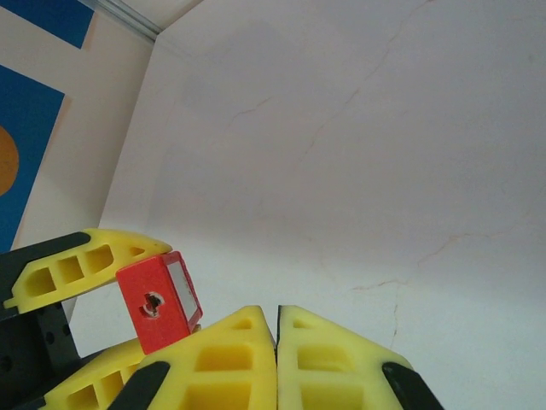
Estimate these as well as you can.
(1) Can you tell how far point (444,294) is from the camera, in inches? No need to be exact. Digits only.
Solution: 9
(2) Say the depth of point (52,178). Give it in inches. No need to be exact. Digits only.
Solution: 27
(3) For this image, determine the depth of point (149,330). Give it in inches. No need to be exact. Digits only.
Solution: 5
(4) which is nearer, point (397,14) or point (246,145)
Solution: point (397,14)
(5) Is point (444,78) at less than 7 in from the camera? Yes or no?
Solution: no
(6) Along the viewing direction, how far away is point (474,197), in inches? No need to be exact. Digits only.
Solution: 9
